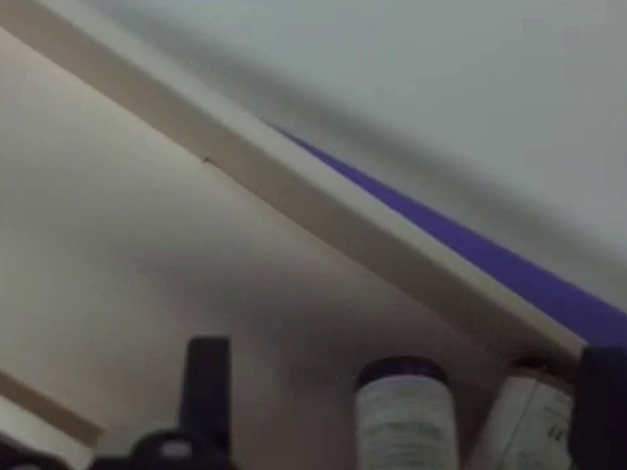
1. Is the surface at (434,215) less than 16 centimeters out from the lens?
Nope
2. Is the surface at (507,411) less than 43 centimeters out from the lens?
Yep
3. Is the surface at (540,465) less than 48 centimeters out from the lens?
Yep
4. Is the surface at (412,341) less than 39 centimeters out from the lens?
Yep
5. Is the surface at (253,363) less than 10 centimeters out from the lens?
Nope
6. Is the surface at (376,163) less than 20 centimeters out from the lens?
Nope
